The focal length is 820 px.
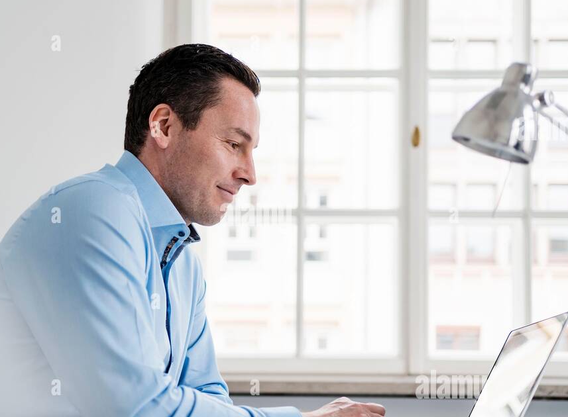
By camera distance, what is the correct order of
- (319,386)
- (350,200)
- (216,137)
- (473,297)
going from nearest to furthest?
(216,137) → (319,386) → (350,200) → (473,297)

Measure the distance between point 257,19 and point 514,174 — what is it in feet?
50.2

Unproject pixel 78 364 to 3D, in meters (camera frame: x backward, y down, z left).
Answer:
(-1.09, 0.21, 0.28)

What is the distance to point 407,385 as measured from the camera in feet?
7.76

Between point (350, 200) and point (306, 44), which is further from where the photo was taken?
point (350, 200)

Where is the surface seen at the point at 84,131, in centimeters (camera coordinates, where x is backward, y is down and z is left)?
(-252, -24, 62)

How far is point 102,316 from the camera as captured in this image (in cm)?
110

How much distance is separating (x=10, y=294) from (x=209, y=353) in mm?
504

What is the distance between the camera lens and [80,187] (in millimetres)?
1241

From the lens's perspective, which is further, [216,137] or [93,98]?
[93,98]

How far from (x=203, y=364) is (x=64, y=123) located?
3.88 ft

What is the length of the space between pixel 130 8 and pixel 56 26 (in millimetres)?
240

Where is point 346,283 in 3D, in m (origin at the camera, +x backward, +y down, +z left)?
(-14.09, 1.29, -1.08)

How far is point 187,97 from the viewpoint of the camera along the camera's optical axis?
1.57 meters

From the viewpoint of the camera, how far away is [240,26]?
1640cm

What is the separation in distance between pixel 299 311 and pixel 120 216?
1.38 metres

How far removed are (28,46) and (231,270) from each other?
12.3m

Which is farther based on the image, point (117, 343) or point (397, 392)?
point (397, 392)

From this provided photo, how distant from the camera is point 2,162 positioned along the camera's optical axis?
8.29ft

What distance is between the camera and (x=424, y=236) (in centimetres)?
251

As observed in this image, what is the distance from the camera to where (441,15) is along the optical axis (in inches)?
412

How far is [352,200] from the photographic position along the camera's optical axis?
1285 cm

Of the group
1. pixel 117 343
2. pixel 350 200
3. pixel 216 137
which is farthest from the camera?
pixel 350 200
